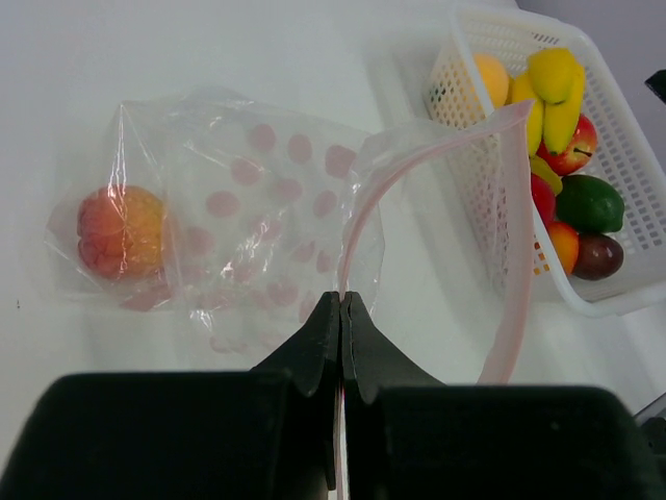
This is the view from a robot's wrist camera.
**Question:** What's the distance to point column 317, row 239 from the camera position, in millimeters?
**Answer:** 371 millimeters

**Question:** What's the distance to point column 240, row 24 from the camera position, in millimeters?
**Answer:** 420 millimeters

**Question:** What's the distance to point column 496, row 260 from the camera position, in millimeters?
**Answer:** 429 millimeters

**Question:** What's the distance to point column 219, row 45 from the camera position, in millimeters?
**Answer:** 399 millimeters

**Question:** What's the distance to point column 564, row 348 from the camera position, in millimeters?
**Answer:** 458 millimeters

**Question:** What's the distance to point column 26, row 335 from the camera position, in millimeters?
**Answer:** 257 millimeters

